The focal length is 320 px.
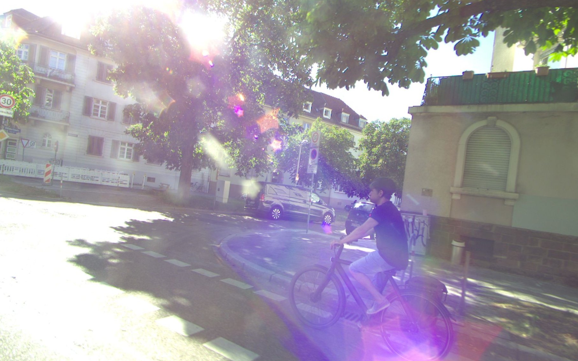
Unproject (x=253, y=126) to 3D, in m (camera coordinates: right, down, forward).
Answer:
(-2.10, -3.00, 18.46)

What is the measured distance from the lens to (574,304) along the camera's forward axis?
226 inches

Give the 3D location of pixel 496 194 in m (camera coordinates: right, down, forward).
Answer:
(5.33, 0.36, 8.13)

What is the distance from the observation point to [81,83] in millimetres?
28276

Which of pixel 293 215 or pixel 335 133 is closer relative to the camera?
pixel 293 215

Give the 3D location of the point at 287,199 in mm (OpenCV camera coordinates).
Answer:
(-106, 945, 16383)

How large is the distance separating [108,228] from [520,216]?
410 inches

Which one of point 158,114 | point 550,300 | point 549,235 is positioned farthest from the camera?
point 158,114

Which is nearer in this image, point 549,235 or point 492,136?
point 549,235

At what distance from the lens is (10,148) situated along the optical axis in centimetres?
2681

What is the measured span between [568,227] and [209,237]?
8901mm

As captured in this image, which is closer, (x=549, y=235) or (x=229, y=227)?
(x=549, y=235)

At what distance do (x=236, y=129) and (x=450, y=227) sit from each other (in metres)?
13.4

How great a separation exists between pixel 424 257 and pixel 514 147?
22.3ft

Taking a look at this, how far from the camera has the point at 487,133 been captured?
8.54m

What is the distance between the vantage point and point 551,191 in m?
7.66

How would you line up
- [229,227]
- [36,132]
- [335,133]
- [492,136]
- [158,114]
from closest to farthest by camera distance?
[492,136]
[229,227]
[158,114]
[335,133]
[36,132]

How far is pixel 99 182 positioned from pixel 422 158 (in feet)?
81.7

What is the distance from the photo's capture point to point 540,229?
769 cm

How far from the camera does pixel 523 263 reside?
7.74 meters

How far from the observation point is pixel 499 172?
27.3ft

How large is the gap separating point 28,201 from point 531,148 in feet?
51.7

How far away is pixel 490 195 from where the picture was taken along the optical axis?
8.19 meters
